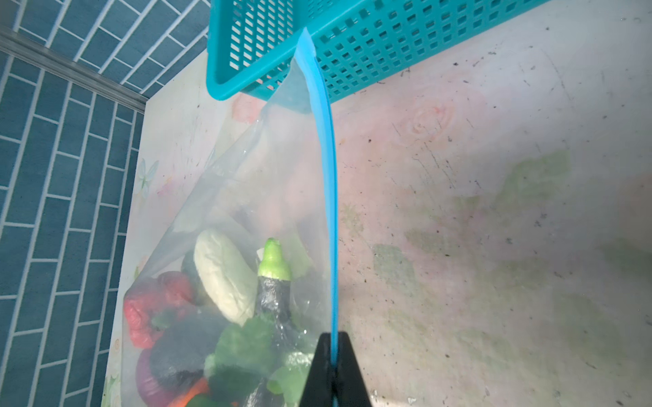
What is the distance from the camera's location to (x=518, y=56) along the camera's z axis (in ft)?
0.59

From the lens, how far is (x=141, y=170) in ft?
1.82

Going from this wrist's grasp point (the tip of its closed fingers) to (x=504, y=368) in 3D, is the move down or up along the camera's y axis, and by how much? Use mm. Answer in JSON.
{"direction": "down", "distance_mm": 47}

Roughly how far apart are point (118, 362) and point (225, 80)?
572 mm

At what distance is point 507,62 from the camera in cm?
18.3

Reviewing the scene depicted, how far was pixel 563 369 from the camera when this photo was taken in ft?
0.46

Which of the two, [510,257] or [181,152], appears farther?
[181,152]

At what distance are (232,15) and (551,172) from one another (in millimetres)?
321

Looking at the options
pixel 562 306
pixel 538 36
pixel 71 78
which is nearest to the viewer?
pixel 562 306

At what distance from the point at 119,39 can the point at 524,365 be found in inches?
31.09

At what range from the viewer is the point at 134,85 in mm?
599

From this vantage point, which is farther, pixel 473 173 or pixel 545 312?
pixel 473 173

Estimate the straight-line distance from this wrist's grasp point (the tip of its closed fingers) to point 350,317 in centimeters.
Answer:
13.0

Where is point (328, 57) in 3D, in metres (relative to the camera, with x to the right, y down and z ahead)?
(-0.003, -0.121, 0.191)

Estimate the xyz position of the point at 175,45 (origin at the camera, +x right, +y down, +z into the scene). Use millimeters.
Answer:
(-341, -343, 500)

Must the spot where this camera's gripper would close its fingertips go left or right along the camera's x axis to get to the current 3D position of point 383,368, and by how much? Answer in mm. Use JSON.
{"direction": "right", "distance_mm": 44}

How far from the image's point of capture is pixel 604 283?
0.14 metres

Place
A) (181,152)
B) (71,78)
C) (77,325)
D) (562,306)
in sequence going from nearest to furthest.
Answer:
(562,306) → (181,152) → (77,325) → (71,78)

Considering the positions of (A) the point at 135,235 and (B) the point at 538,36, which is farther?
(A) the point at 135,235

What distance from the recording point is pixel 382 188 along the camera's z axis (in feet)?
0.72

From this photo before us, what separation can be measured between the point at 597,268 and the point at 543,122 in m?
0.10

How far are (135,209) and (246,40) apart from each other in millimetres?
495

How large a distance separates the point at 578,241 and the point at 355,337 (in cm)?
17.5

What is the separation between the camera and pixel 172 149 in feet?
1.58

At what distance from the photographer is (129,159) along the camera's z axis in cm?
61.1

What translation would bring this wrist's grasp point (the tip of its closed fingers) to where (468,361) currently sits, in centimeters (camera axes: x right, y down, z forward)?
(9.9, 4.9, 7.0)

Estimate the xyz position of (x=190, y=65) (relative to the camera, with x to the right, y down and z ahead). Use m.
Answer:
(-0.311, -0.303, 0.503)
